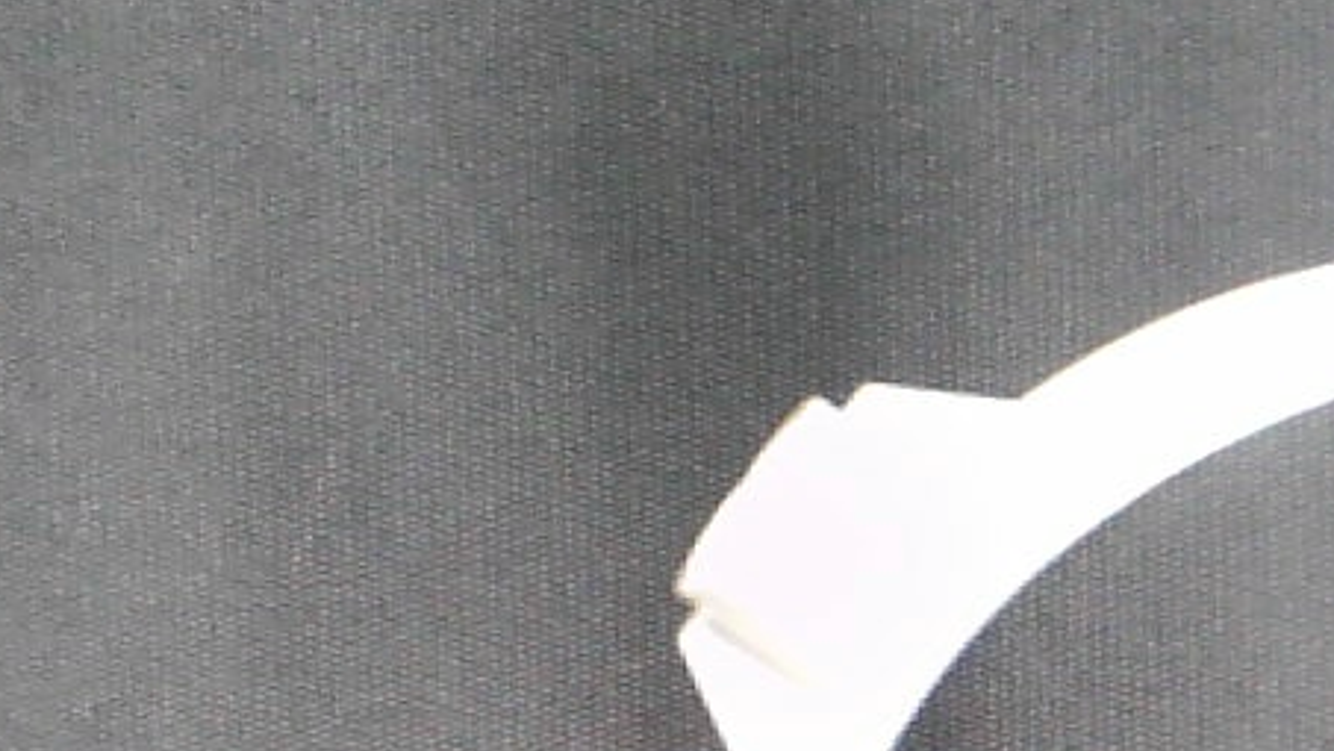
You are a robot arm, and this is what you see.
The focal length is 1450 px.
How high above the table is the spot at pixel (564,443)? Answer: Approximately 0.0 centimeters
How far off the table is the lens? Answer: Approximately 26.8 centimeters
